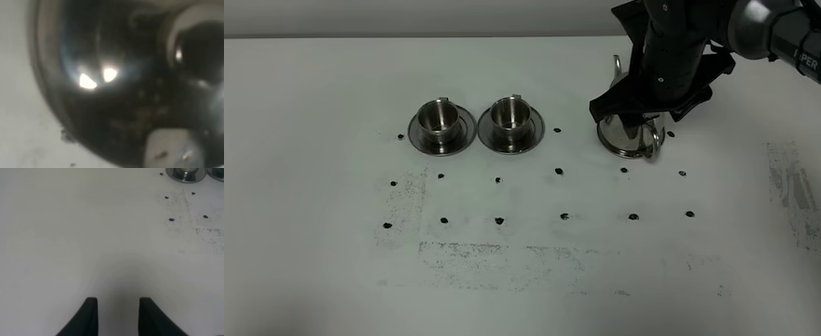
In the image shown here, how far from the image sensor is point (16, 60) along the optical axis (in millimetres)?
205

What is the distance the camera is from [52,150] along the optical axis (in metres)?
0.215

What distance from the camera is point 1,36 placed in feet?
0.666

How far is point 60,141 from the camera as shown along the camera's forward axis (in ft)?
0.703

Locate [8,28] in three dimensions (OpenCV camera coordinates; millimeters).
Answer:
(-47, -25, 202)

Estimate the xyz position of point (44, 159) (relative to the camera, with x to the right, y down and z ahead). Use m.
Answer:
(-0.033, 0.038, 0.215)

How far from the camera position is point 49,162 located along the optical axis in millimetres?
216

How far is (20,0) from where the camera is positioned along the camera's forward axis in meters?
0.201

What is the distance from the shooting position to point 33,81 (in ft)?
0.681

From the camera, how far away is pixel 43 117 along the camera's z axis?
8.32 inches

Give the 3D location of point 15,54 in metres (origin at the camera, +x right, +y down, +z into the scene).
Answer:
(-0.045, -0.014, 0.205)

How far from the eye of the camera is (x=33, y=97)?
20.9 centimetres
